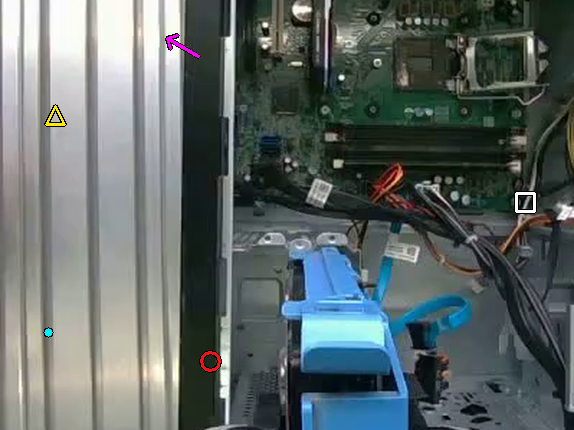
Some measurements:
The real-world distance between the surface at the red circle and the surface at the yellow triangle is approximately 0.279 m.
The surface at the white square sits 0.454 m from the camera.
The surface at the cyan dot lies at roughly 0.485 m from the camera.
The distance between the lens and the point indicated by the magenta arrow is 0.475 m.
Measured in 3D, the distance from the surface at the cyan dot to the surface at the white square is 0.407 m.
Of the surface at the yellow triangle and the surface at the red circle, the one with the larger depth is the surface at the yellow triangle.
